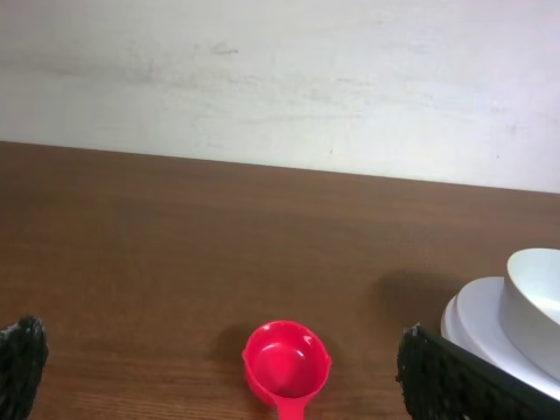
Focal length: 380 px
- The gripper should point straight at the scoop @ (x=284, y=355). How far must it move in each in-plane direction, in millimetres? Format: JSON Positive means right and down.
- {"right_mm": 43, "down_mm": 158}
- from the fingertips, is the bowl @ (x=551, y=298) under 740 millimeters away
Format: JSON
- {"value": true}
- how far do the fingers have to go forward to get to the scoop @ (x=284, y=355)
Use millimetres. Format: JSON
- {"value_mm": 144}
